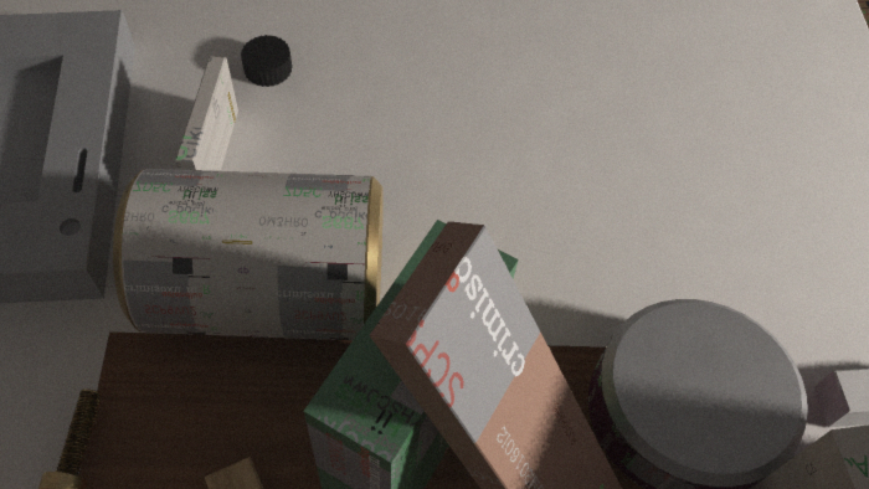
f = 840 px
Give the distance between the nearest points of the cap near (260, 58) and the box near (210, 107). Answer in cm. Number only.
2
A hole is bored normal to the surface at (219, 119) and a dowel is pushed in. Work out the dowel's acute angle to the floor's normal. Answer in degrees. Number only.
90
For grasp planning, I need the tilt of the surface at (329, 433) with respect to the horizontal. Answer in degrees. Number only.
89
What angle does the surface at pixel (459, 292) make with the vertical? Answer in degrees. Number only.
31
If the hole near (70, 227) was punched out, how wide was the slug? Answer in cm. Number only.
1
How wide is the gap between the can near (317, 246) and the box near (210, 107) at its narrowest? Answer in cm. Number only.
1
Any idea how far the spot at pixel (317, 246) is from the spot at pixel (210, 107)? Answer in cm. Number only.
12
